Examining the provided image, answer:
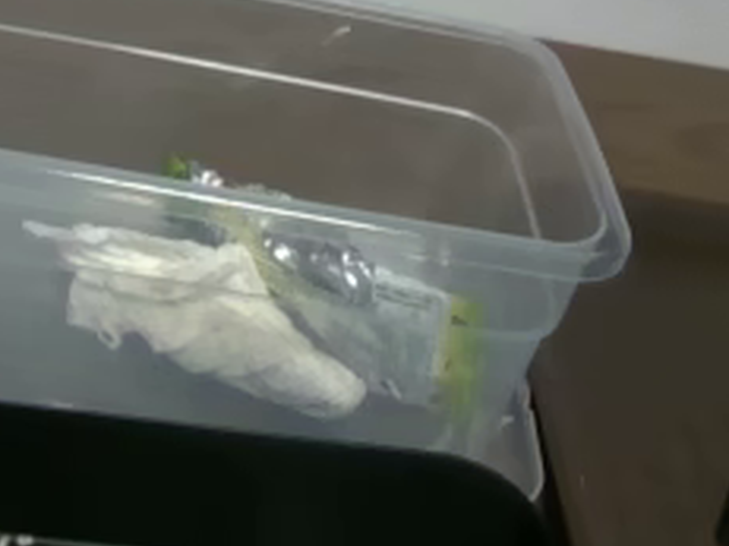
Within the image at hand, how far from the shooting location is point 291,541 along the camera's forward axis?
28.2 cm

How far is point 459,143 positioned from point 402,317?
0.376 ft

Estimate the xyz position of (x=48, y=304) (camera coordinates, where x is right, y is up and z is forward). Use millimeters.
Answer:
(-85, -8, 272)

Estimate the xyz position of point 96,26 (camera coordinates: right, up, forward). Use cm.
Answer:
(-9.5, 8.7, 35.0)

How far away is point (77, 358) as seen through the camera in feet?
0.931

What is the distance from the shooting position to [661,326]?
41.3 cm

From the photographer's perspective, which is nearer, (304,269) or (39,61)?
(304,269)

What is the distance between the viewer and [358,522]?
0.922ft

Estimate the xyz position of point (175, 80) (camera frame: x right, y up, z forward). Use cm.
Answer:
(-6.9, 7.0, 36.2)

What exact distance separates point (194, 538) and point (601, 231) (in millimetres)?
133

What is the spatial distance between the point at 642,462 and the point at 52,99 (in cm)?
24.0

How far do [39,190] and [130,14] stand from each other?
12.8 cm

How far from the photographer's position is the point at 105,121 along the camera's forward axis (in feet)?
1.222

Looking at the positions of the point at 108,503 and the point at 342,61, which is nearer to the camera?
the point at 108,503

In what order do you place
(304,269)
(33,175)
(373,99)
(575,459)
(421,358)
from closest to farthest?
(33,175), (304,269), (421,358), (575,459), (373,99)

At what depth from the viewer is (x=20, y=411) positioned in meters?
0.255

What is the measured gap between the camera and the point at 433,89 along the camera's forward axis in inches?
14.37

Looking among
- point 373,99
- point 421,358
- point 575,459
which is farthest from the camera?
point 373,99

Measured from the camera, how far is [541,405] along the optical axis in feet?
1.180

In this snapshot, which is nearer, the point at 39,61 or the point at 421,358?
the point at 421,358

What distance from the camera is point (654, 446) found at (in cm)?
35.9

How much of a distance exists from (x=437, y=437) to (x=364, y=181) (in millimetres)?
114

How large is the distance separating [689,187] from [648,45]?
0.502 feet
